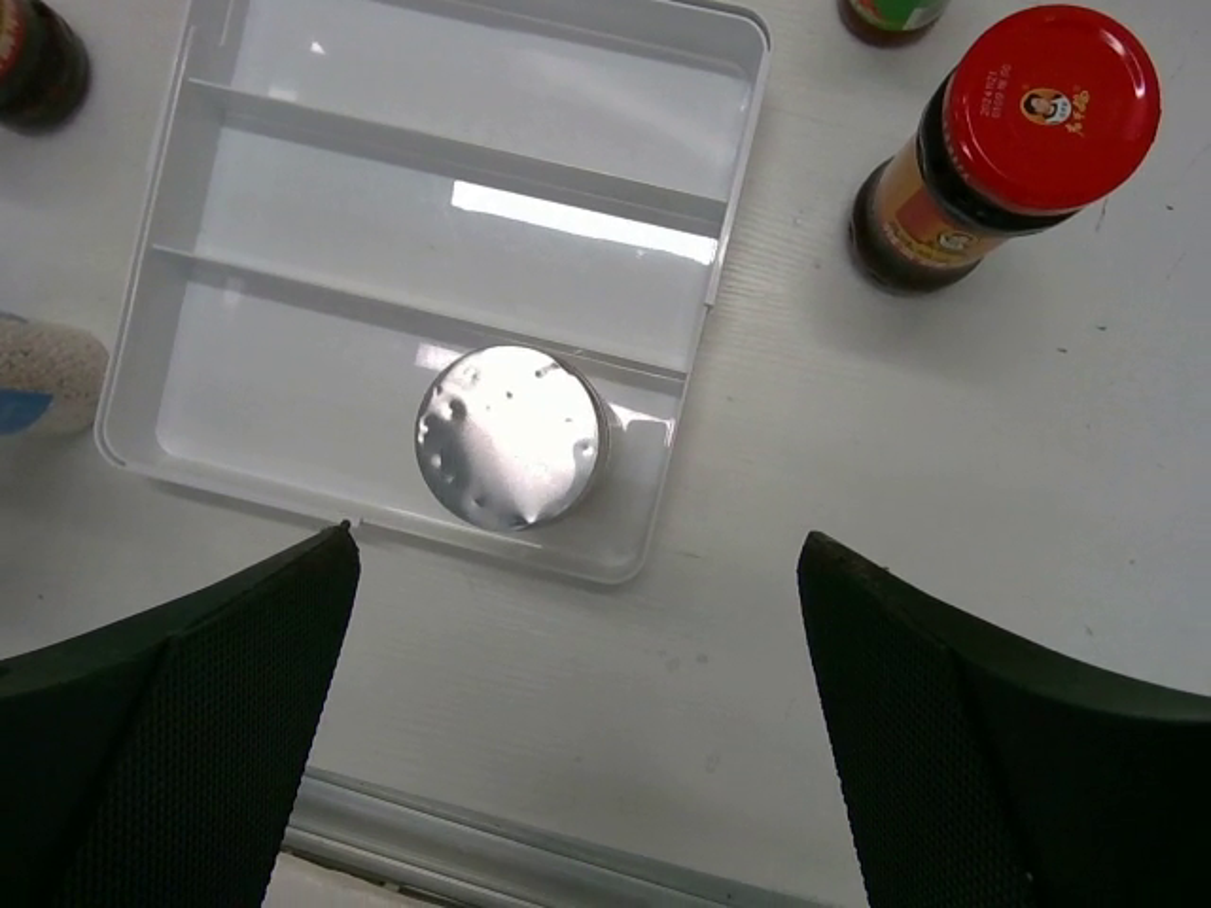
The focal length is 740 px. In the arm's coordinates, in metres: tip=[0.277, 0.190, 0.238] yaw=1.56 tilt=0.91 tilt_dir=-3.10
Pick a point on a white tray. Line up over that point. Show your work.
White tray: pixel (402, 184)
Spot straight below the gripper: (624, 509)
Gap right in the image: about -0.114 m
Gap up in the image: about 0.165 m
Image right, in the arm's axes = (cos(yaw), sin(yaw)) = (cos(1.56), sin(1.56)) = (0.011, 1.000)
Image up, in the arm's axes = (-sin(yaw), cos(yaw)) = (-1.000, 0.011)
Move = gap right * image right + gap up * image up = -0.114 * (0.011, 1.000) + 0.165 * (-1.000, 0.011) = (-0.166, -0.112) m
New position = tip + move = (0.277, 0.190) + (-0.166, -0.112) = (0.111, 0.078) m
Distance to move = sqrt((-0.166)^2 + (-0.112)^2) = 0.200 m
Lined up before moving (within 0.02 m)? 0.200 >= 0.02, so no
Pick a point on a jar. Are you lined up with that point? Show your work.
Jar: pixel (1045, 118)
Spot straight below the gripper: (624, 509)
Gap right in the image: about 0.140 m
Gap up in the image: about 0.132 m
Image right, in the arm's axes = (cos(yaw), sin(yaw)) = (cos(1.56), sin(1.56)) = (0.011, 1.000)
Image up, in the arm's axes = (-sin(yaw), cos(yaw)) = (-1.000, 0.011)
Move = gap right * image right + gap up * image up = 0.140 * (0.011, 1.000) + 0.132 * (-1.000, 0.011) = (-0.130, 0.141) m
New position = tip + move = (0.277, 0.190) + (-0.130, 0.141) = (0.147, 0.331) m
Distance to move = sqrt((-0.130)^2 + 0.141^2) = 0.192 m
Lined up (within 0.02 m)? 0.192 >= 0.02, so no
